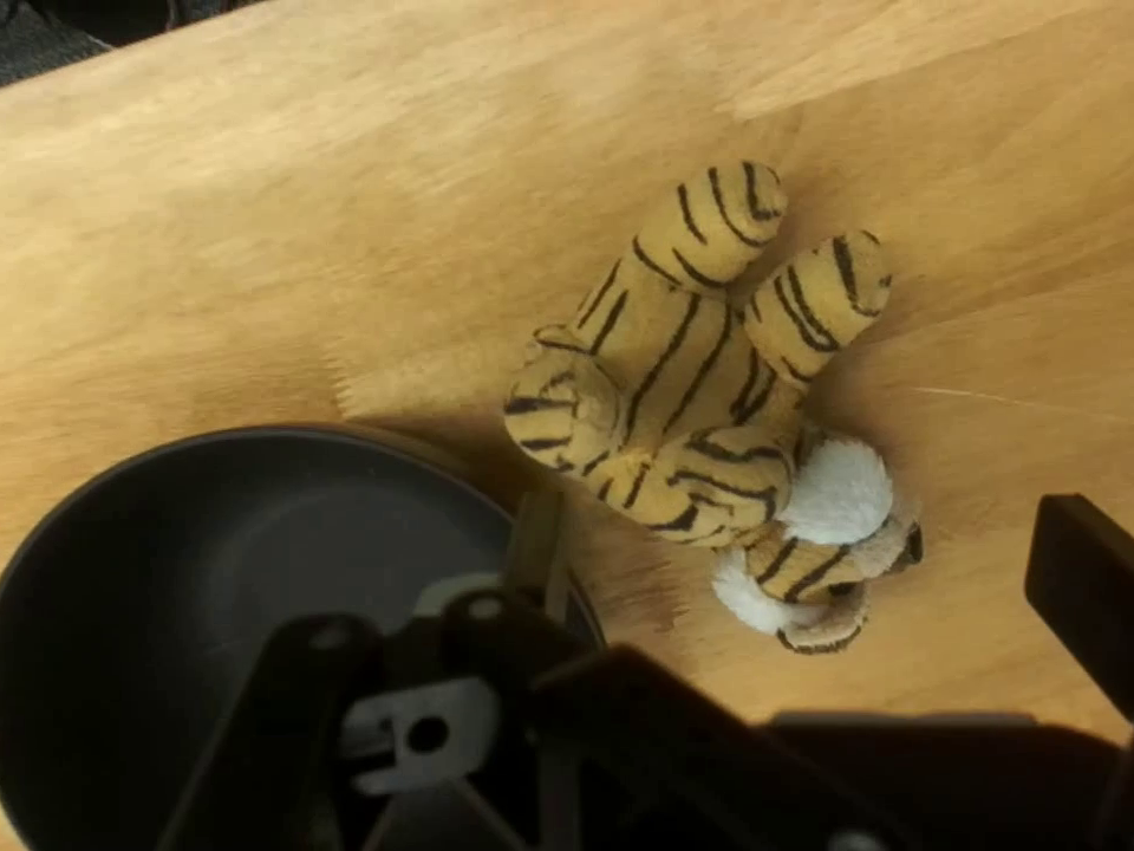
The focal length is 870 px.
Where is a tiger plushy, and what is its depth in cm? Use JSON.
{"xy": [653, 405], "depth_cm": 20.8}
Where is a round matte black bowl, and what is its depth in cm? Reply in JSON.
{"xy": [254, 527], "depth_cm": 28.0}
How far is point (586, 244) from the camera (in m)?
0.267
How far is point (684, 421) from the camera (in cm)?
21.1
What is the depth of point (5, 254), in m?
0.267
